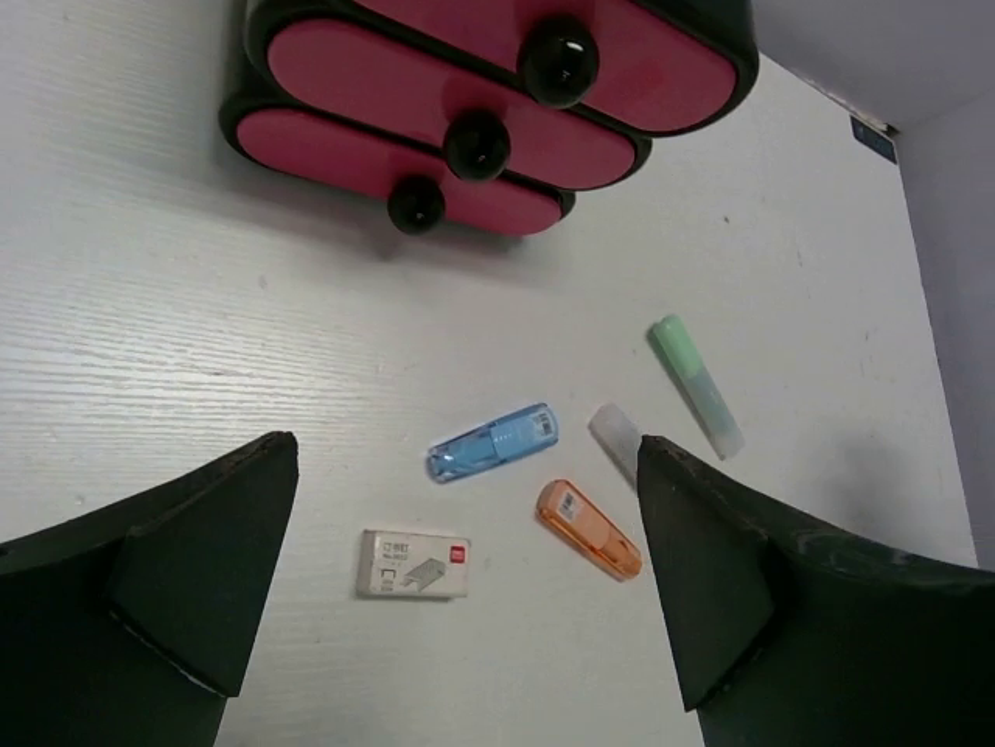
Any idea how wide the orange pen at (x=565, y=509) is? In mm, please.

27 mm

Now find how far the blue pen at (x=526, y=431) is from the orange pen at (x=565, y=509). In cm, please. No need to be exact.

5 cm

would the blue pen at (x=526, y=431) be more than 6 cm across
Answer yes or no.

no

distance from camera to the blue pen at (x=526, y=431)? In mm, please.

355 mm

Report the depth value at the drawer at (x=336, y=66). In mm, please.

238 mm

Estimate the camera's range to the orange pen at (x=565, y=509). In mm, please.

360 mm

